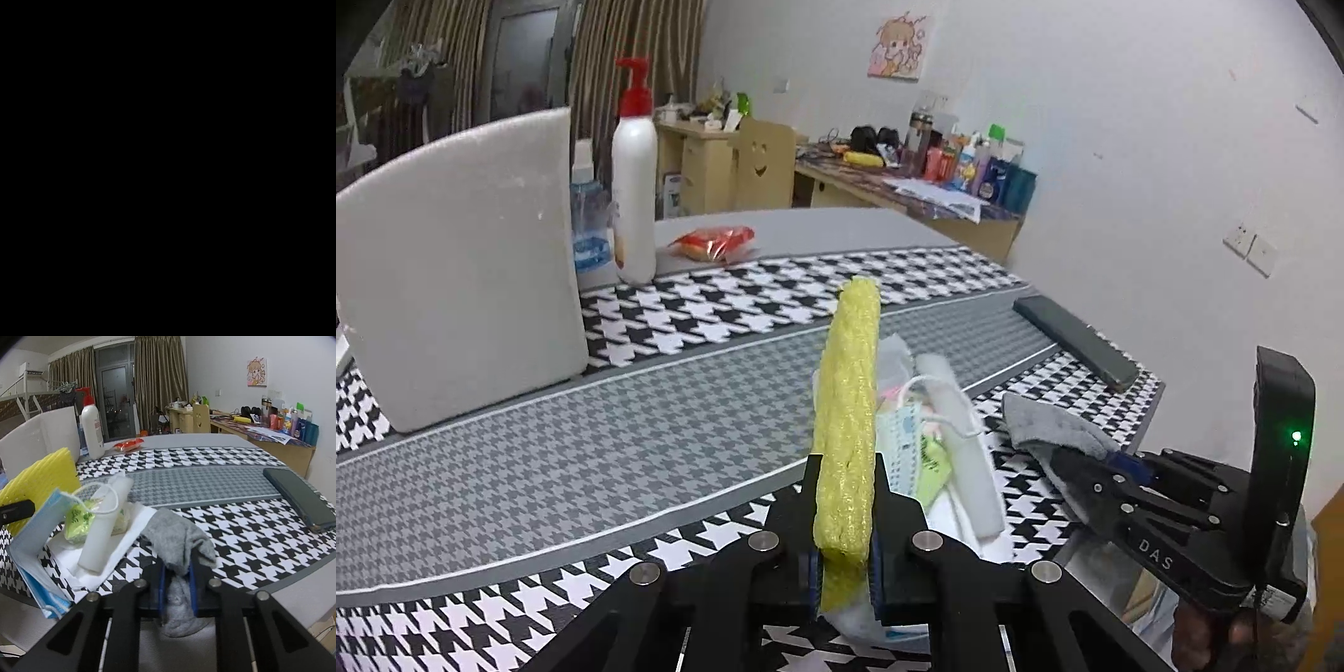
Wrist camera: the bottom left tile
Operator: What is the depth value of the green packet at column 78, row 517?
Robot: Roughly 0.147 m from the viewpoint.
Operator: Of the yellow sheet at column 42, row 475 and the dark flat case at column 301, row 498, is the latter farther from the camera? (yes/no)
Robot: yes
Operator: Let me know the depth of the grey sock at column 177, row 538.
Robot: The camera is 0.108 m from the grey sock at column 177, row 538.
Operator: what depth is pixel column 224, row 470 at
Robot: I'd estimate 0.274 m.
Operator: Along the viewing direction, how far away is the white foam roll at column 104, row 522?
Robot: About 0.140 m from the camera.
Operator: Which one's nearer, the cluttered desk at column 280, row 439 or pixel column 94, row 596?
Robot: Pixel column 94, row 596 sits closer.
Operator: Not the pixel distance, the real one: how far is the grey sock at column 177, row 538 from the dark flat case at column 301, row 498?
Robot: Roughly 0.204 m in a straight line.
